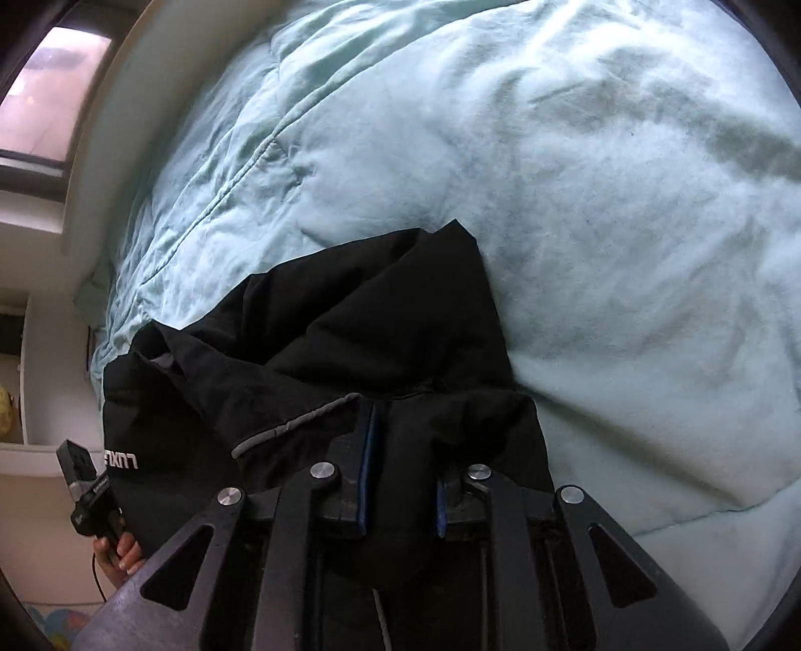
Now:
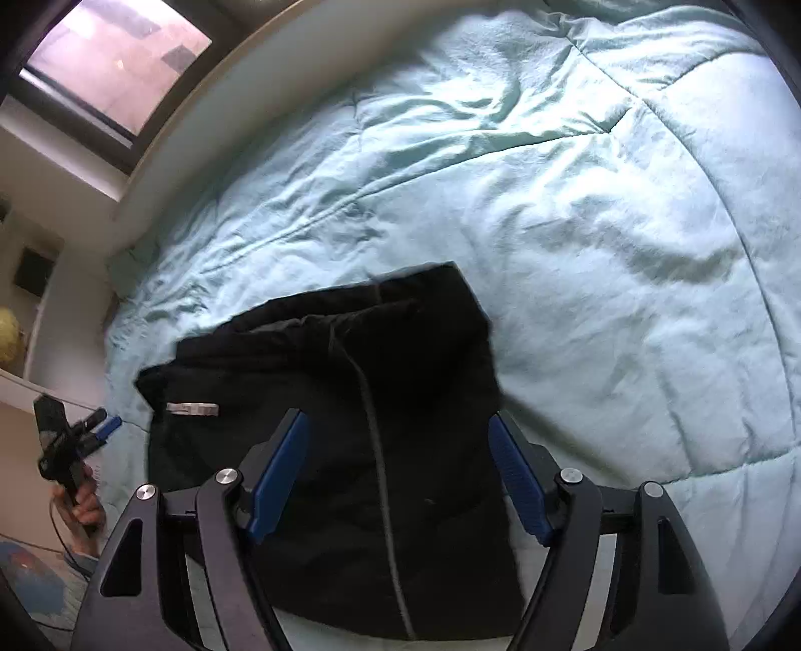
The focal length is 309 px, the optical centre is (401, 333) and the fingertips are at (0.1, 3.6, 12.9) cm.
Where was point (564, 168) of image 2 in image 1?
[565, 22]
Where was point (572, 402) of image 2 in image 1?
[671, 397]
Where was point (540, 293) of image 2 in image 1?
[590, 202]
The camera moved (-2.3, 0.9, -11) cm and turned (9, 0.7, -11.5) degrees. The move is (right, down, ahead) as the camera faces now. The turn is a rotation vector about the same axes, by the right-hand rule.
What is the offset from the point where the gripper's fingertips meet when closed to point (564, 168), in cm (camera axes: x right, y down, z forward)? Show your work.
In image 1: (565, 22)
Lens distortion: too large to triangulate
Estimated depth ≈ 22.3 cm
Right of the camera ≈ 14.9 cm
Down from the camera ≈ -15.1 cm
From the fingertips = (right, down, depth) − fingertips = (14.9, -15.1, 22.3) − (0.1, 3.6, 12.9) = (14.8, -18.7, 9.4) cm
Between the fingers? no
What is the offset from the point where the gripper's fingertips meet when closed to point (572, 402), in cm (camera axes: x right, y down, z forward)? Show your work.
In image 1: (671, 397)
Lens distortion: too large to triangulate
Estimated depth ≈ 18.7 cm
Right of the camera ≈ 11.9 cm
Down from the camera ≈ 4.8 cm
From the fingertips = (right, down, depth) − fingertips = (11.9, 4.8, 18.7) − (0.1, 3.6, 12.9) = (11.8, 1.2, 5.8) cm
Between the fingers? no
